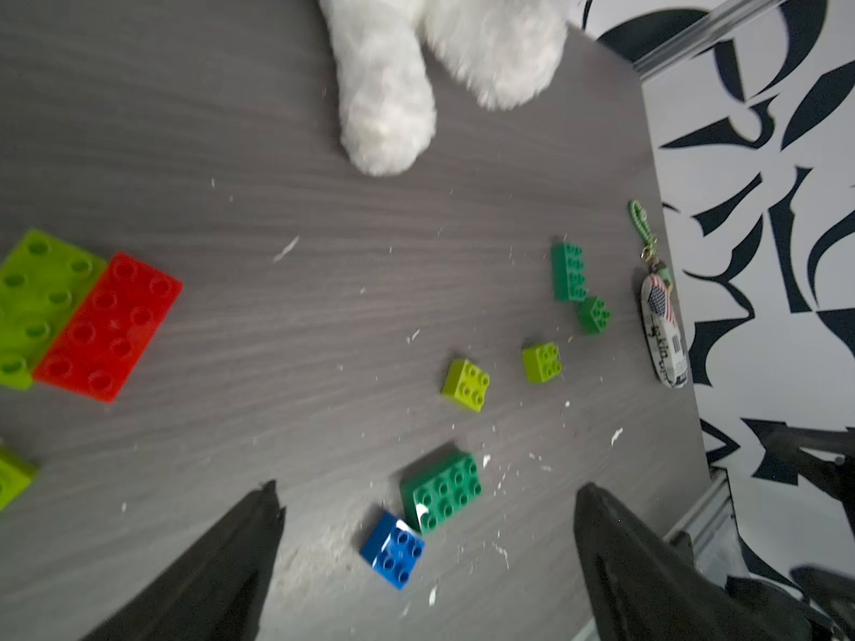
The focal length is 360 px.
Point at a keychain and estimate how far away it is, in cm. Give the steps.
Pixel: (655, 295)
Edge pixels: (641, 206), (673, 387)
Size in pixels = √((673 − 641)² + (387 − 206)²) = 184 px
True size ≈ 27.8 cm
Depth = focal length × true size ÷ size in pixels = 360 × 27.8 ÷ 184 = 54.4 cm
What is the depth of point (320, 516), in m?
0.238
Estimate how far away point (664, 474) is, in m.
0.529
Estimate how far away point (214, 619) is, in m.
0.076
